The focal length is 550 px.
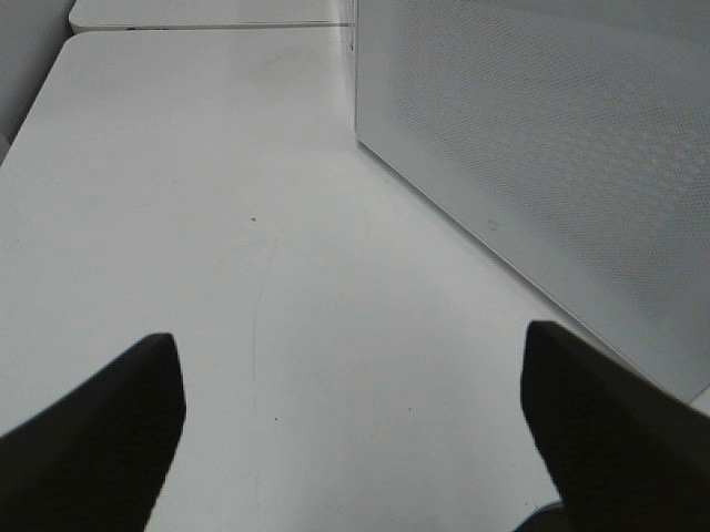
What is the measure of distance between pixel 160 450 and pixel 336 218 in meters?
0.390

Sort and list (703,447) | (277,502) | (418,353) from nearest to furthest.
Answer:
(703,447), (277,502), (418,353)

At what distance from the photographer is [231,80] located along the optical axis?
635 mm

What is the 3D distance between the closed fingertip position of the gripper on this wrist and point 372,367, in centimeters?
28.3

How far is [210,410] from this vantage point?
376 millimetres

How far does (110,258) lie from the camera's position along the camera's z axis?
0.464 meters

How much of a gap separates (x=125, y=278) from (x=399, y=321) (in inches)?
8.89

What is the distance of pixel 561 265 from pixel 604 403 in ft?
0.997

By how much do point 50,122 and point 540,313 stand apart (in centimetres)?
52.5

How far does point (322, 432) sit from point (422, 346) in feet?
0.317

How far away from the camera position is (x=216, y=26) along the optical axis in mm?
715

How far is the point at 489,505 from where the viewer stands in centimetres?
33.6

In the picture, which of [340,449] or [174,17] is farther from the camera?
[174,17]

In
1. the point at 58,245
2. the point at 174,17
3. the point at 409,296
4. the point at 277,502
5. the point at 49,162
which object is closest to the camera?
the point at 277,502

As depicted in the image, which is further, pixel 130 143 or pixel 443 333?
pixel 130 143

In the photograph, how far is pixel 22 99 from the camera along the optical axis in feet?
2.049

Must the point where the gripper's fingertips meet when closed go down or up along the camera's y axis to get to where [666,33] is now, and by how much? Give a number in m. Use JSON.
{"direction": "up", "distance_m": 0.124}

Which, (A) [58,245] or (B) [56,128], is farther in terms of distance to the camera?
(B) [56,128]

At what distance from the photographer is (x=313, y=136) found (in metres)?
0.569

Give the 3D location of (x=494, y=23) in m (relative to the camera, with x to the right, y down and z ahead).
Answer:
(0.084, -0.129, 0.327)

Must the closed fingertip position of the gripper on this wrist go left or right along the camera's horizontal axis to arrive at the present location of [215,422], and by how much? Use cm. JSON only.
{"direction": "left", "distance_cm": 9.2}

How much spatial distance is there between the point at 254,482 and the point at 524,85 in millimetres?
294

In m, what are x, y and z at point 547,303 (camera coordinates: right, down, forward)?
(0.152, 0.048, 0.431)

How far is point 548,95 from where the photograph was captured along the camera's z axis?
1.039 ft

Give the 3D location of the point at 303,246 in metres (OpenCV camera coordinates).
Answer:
(-0.043, 0.004, 0.472)

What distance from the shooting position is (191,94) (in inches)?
24.33

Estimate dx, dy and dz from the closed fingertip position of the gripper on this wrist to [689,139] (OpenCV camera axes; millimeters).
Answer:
(157, -80, 137)
